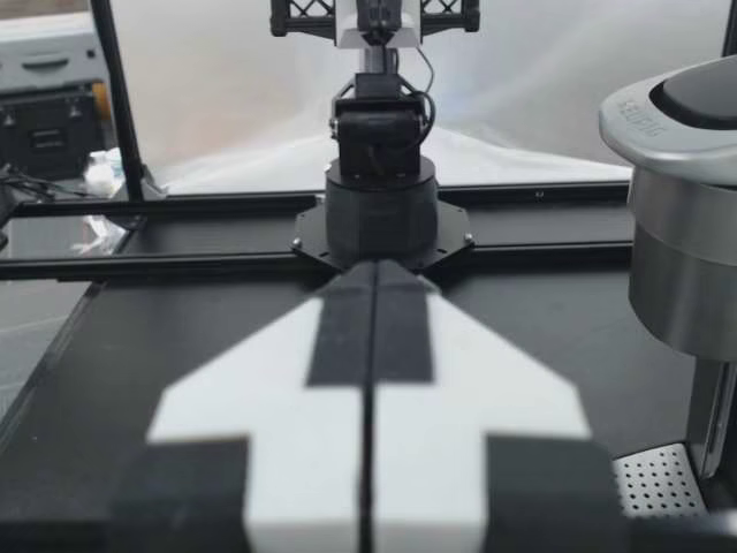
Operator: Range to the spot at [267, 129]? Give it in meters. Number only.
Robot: 1.001
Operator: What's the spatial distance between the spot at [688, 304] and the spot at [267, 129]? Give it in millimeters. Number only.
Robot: 758
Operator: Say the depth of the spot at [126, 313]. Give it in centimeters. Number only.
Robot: 72.7
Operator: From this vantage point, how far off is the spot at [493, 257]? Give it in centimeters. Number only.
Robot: 80.4
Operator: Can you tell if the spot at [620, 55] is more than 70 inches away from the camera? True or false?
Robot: False
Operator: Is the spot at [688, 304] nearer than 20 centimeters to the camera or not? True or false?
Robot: False
